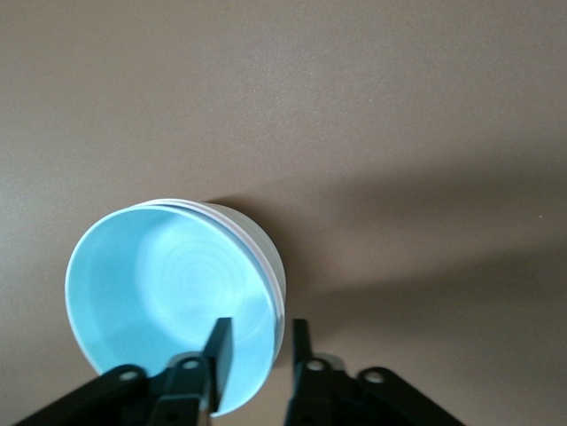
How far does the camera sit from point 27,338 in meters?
0.291

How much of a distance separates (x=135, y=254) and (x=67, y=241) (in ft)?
0.287

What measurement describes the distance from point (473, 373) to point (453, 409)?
0.093ft

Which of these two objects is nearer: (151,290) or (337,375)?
(337,375)

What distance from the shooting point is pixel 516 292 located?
0.186 meters

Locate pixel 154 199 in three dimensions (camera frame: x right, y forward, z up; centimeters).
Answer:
(-8.9, 23.2, 1.0)

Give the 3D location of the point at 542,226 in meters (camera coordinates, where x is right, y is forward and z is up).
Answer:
(0.134, 0.177, -0.006)

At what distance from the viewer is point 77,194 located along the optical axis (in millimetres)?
248

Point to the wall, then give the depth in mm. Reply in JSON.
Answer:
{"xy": [259, 336], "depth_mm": 203}

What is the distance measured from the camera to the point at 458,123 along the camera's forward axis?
17.7cm

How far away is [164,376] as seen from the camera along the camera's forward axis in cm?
11.8

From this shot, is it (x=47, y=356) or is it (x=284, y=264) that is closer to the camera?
(x=284, y=264)

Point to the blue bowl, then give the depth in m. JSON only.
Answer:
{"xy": [169, 284], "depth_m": 0.222}

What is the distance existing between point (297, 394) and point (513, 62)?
17.9cm

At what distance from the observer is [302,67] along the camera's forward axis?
19.2 cm

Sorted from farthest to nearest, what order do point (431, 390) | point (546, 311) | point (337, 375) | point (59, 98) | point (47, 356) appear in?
point (47, 356) → point (59, 98) → point (431, 390) → point (546, 311) → point (337, 375)

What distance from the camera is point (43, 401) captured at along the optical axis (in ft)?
0.987

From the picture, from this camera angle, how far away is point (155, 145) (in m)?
0.224

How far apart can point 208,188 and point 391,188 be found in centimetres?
11.2
